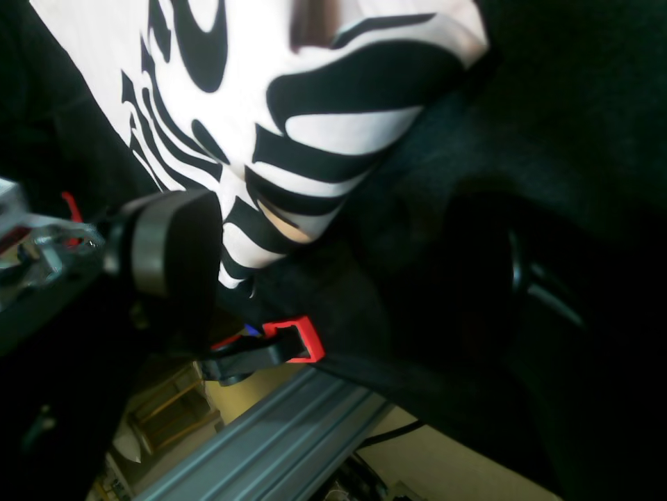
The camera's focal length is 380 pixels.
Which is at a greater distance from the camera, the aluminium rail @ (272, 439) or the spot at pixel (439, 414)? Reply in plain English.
The more distant is the aluminium rail @ (272, 439).

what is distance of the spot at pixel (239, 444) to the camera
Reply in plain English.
Maybe 0.278 m.

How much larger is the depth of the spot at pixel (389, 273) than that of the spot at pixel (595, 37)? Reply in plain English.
About 0.077 m further away.

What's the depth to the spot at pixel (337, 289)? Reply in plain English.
Roughly 0.192 m from the viewpoint.

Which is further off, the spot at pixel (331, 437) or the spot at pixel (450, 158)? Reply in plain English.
My answer is the spot at pixel (331, 437).

